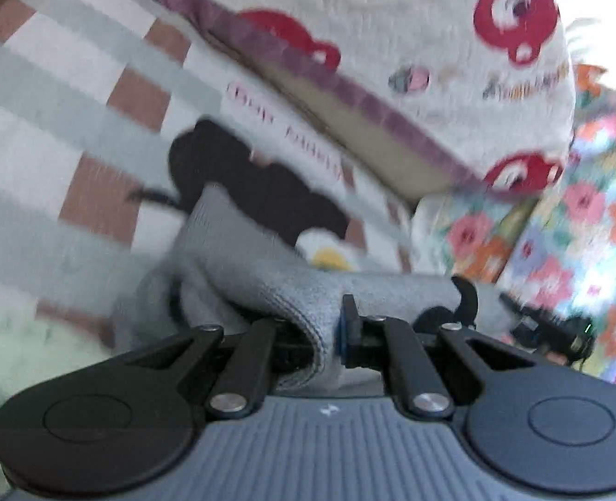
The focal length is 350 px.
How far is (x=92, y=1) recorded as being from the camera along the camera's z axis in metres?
0.273

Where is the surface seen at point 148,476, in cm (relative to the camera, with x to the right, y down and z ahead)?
(-2.6, 3.6, 4.2)

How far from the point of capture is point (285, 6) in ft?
1.405

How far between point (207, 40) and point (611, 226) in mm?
1133

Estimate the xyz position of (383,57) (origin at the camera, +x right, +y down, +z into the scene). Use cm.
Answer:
(12.9, -33.3, 52.0)

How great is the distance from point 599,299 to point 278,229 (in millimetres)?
926

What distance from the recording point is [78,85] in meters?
0.246

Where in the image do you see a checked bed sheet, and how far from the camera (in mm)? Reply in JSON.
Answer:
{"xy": [46, 121], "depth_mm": 213}

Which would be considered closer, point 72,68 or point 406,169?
point 72,68

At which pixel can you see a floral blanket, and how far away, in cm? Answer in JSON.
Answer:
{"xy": [601, 237], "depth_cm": 74.5}

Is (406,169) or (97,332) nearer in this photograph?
(97,332)

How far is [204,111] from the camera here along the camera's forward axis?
0.384 meters

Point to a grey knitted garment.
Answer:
(250, 260)

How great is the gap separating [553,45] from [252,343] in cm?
81.0

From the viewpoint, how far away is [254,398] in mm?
64

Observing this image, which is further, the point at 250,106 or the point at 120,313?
the point at 250,106

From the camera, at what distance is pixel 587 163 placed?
80.6cm

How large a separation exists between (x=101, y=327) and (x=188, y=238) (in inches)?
4.44

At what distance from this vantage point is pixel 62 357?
0.161 m

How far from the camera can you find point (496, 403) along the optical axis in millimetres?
56
